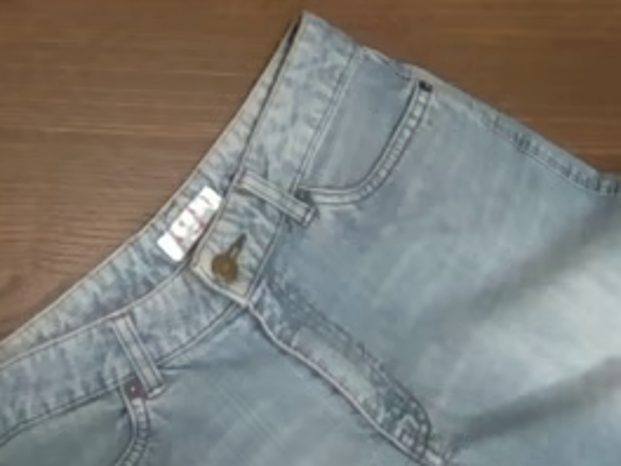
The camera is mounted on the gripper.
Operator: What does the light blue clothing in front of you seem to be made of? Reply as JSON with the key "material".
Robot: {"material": "denim"}
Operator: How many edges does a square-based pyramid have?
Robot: Eight edges
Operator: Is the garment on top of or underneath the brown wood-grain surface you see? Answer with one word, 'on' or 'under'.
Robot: On
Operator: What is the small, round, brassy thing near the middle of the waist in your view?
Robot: It is a metal button.
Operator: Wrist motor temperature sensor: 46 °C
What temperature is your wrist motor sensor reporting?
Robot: The wrist motor sensor is reporting 46 °C.
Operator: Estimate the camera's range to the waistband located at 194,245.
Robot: About 47.0 centimeters.
